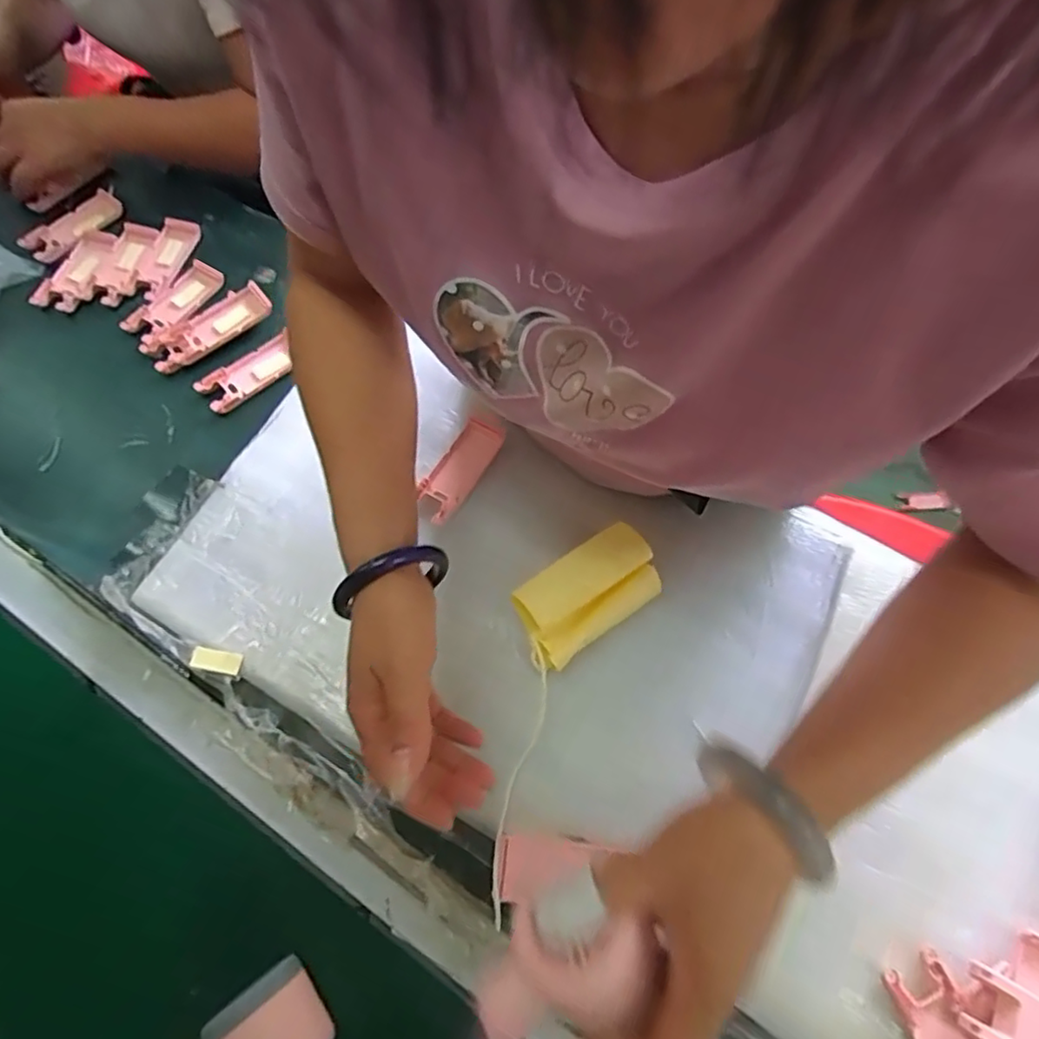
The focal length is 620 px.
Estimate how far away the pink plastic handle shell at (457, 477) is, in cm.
53.8
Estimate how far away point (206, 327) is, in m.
0.596
